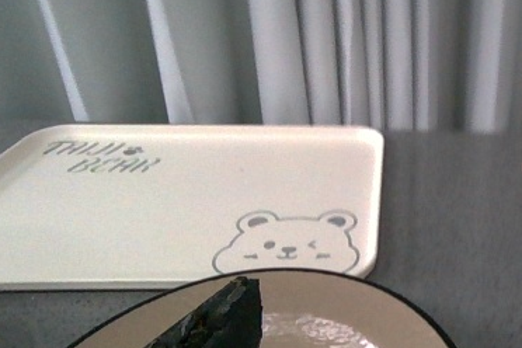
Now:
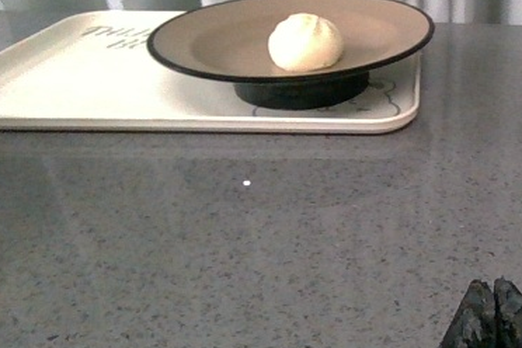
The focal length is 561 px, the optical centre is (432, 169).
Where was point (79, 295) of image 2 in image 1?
out of view
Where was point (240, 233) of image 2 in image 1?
out of view
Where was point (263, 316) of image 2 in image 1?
out of view
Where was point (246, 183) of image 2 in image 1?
out of view
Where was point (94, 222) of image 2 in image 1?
out of view
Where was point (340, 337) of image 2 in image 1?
out of view
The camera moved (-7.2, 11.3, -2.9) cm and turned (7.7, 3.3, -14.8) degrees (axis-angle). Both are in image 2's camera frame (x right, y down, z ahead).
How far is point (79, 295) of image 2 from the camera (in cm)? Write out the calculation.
Same point in image 1: out of view, so can't triangulate
Estimated depth ≈ 26.5 cm
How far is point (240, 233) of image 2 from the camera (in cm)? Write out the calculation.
Same point in image 1: out of view, so can't triangulate
Estimated depth ≈ 30.7 cm
